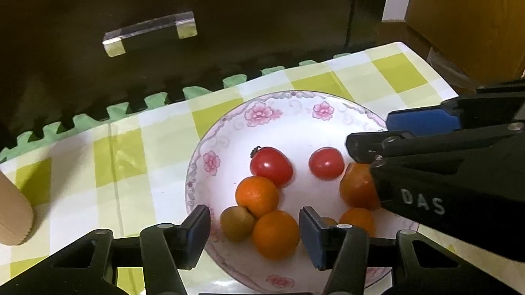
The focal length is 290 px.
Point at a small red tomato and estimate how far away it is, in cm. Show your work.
Pixel: (269, 164)
Endpoints: (250, 155), (292, 175)
Size in pixels = sqrt((292 - 250)^2 + (175 - 155)^2) = 47 px
True size: about 3.7 cm
Distance = focal length * true size / size in pixels = 290 * 3.7 / 47 = 22.8 cm
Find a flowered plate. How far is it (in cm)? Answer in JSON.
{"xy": [297, 123], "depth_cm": 27.2}
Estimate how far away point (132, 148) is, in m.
0.275
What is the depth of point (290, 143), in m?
0.265
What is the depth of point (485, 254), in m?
0.194
